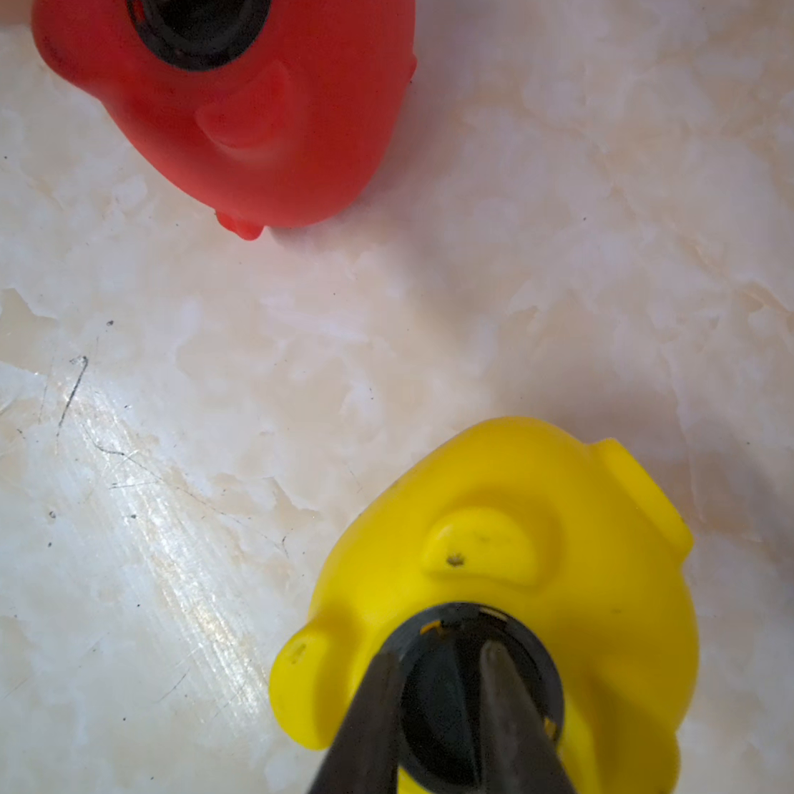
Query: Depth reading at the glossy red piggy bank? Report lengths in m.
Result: About 0.132 metres.
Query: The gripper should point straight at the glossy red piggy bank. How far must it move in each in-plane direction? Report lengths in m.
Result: 0.053 metres to the left, then 0.101 metres up.
